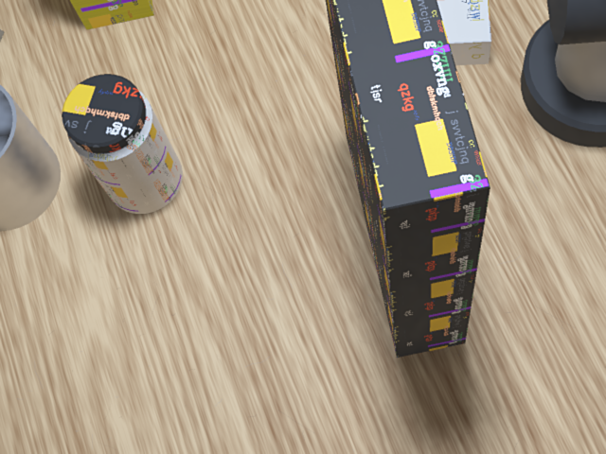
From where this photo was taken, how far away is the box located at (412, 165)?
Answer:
approx. 19.0 inches
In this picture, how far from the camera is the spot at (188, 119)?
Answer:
approx. 33.1 inches
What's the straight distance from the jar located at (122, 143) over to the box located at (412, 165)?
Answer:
approx. 11.3 inches
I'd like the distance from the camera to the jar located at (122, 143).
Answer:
approx. 27.6 inches
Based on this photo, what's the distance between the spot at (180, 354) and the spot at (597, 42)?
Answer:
approx. 15.2 inches
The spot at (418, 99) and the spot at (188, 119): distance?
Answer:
approx. 14.9 inches
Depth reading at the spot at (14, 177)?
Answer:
approx. 29.9 inches
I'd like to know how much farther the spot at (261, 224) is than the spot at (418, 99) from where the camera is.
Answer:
approx. 11.9 inches
